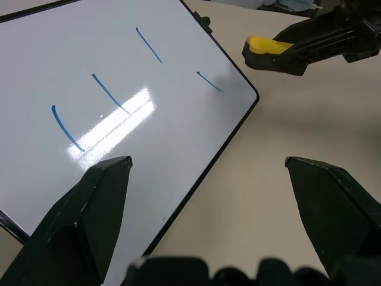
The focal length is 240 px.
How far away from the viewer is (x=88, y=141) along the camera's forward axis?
0.172m

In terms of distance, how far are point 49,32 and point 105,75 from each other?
0.051 m

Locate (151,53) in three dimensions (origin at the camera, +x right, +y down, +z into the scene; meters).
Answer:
(-0.037, -0.090, 0.232)

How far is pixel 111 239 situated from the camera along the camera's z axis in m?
0.077

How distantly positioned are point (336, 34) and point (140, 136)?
0.184m

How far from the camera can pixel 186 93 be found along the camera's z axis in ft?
0.781

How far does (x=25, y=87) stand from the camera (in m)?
0.161

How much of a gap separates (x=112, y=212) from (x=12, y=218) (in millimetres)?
98

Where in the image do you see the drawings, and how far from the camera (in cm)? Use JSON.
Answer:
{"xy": [104, 89], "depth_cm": 19.2}

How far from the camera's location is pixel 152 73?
224 mm

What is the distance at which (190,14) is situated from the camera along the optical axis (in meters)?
0.285

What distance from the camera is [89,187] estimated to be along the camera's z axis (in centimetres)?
6.8

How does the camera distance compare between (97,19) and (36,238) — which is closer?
(36,238)

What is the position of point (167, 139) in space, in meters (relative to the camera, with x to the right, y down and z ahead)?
(-0.020, -0.005, 0.208)

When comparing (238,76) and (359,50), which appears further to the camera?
(238,76)

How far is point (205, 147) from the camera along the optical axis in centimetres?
22.8

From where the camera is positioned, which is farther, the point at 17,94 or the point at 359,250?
the point at 17,94

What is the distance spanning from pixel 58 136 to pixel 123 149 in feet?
0.153
